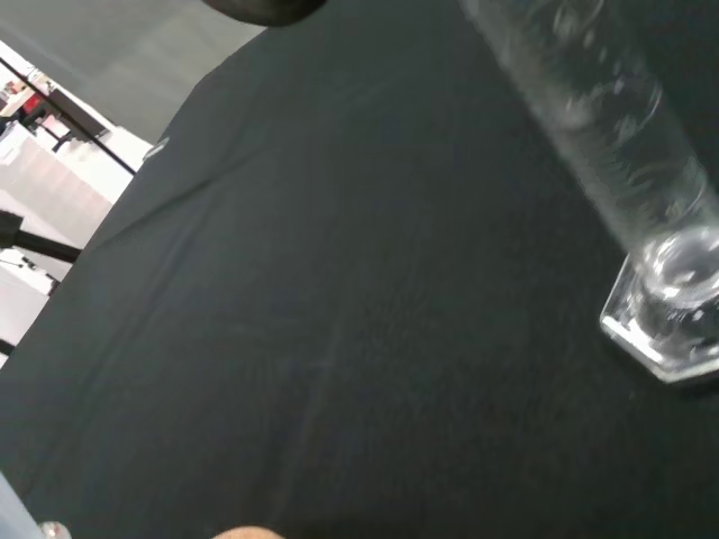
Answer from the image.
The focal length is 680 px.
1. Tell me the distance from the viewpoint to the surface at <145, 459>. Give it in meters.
0.373 m
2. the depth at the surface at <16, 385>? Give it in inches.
24.1 in
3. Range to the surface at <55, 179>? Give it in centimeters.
247.0 cm
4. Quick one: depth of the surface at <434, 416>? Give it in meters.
0.251 m
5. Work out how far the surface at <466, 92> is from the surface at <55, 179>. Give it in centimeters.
238.5 cm
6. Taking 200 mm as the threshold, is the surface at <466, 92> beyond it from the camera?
Yes
